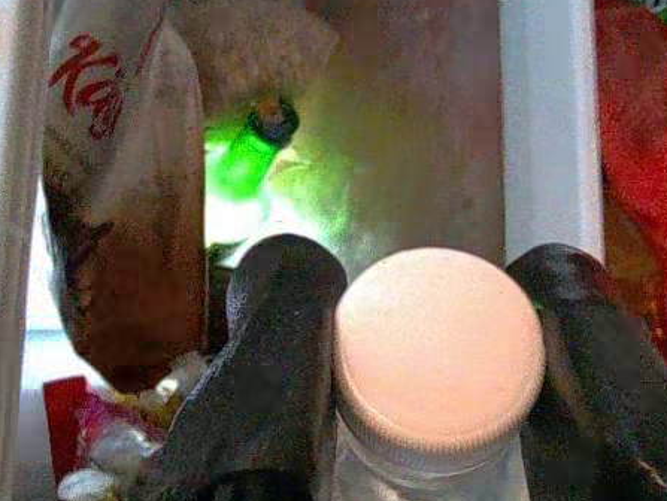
Measure the brown snack bag located at x=118, y=188 to the spot at x=23, y=212, straight line. Answer in cm.
24.3 centimeters
What depth does the camera see the pale round cap at in cm?
7.6 centimeters
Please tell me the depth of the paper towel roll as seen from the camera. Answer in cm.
Not in frame
